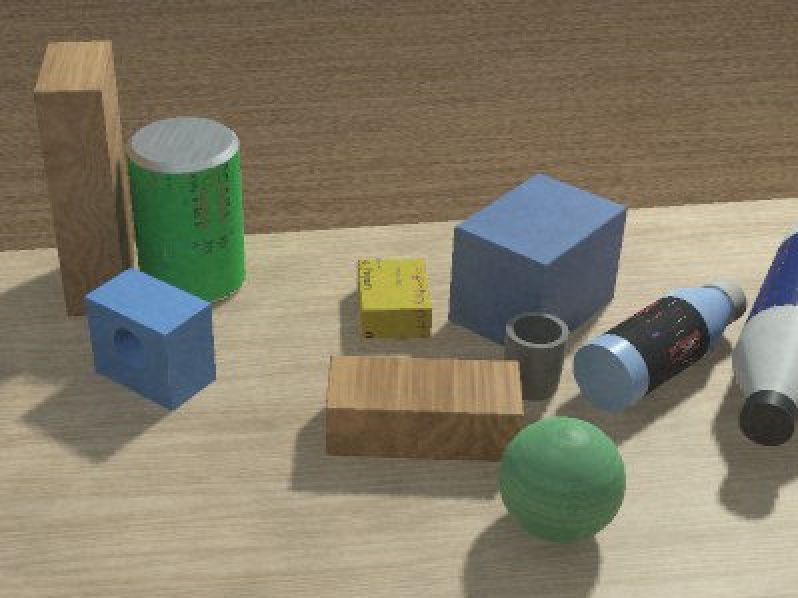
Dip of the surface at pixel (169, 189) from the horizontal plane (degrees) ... 90 degrees
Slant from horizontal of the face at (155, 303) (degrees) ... 0 degrees
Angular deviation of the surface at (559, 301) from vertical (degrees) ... 0 degrees
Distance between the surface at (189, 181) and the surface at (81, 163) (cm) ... 7 centimeters
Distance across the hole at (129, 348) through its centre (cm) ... 3 centimeters
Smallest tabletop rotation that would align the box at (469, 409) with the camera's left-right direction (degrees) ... 1 degree
